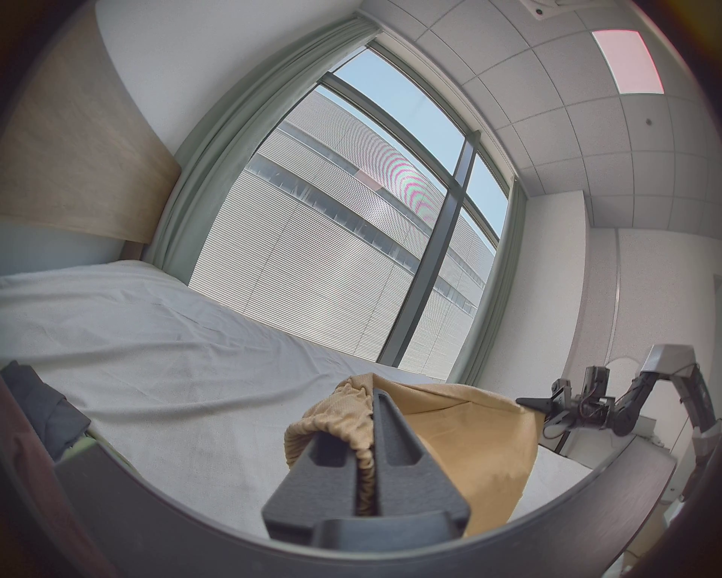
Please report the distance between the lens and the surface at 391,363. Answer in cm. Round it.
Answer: 132
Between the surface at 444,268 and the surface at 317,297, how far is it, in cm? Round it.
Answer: 106
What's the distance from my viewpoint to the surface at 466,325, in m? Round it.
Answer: 1.75
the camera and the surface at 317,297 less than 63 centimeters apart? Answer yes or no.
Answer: no
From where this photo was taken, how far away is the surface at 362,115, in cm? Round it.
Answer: 113
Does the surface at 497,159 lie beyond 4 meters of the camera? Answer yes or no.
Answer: no
